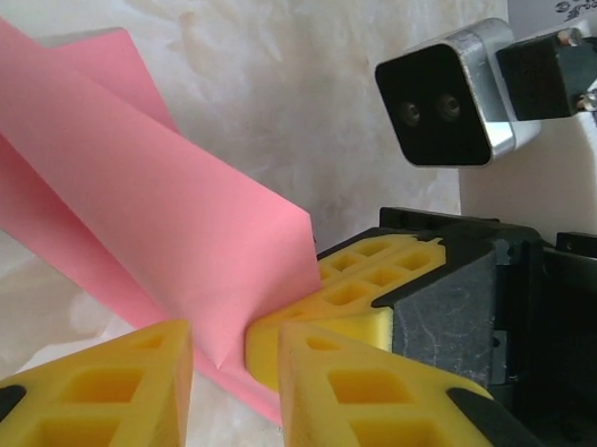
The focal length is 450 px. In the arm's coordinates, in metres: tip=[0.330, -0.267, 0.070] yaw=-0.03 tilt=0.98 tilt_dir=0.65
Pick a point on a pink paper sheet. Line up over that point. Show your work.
Pink paper sheet: at (213, 249)
Where the gripper would land: (94, 307)
Offset right in the image ≈ 0.002 m
Offset up in the image ≈ 0.019 m
Image right, in the arm's axes = (cos(yaw), sin(yaw)) = (cos(-0.03), sin(-0.03)) = (1.000, -0.030)
Image up, in the arm's axes = (-sin(yaw), cos(yaw)) = (0.030, 1.000)
Move = offset right × image right + offset up × image up = 0.002 × (1.000, -0.030) + 0.019 × (0.030, 1.000) = (0.003, 0.019) m
Target = tip + move = (0.330, -0.267) + (0.003, 0.019) = (0.333, -0.248) m
Length of the move = √(0.003² + 0.019²) = 0.019 m
Lined up before moving (within 0.02 m)? 0.019 < 0.02, so yes
